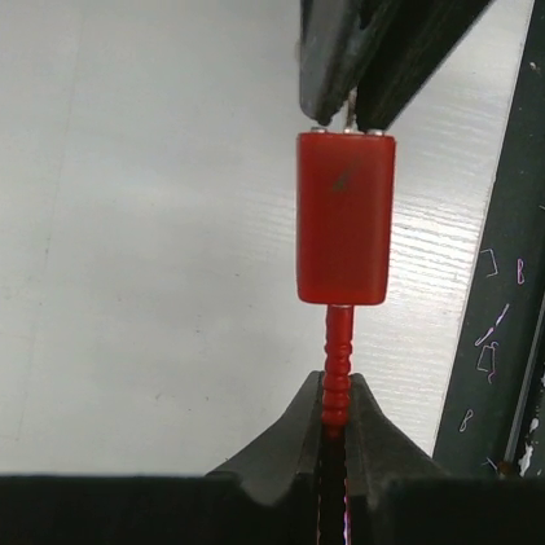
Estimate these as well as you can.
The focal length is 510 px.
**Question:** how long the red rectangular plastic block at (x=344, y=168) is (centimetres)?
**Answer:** It's about 3.0 centimetres long.

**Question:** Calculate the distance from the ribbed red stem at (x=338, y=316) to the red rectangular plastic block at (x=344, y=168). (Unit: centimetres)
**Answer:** 2.8 centimetres or so.

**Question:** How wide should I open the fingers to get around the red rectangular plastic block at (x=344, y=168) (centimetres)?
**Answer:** Best guess: 1.6 centimetres.

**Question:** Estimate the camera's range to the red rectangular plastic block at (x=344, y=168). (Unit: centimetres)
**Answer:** Maybe 8.7 centimetres.

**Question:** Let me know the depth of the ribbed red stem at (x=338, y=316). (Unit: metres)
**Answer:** Somewhere near 0.099 metres.

